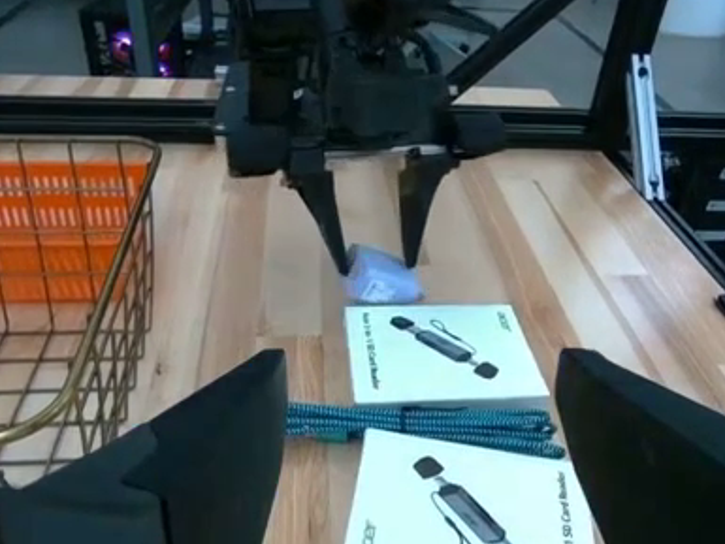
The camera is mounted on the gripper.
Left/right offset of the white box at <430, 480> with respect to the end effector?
0.018 metres to the right.
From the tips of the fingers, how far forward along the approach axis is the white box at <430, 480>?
About 0.156 metres.
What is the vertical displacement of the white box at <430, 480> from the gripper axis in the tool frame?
0.148 metres down.
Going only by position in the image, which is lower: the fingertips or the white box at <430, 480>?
The white box at <430, 480>.
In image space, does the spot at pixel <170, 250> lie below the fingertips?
No.
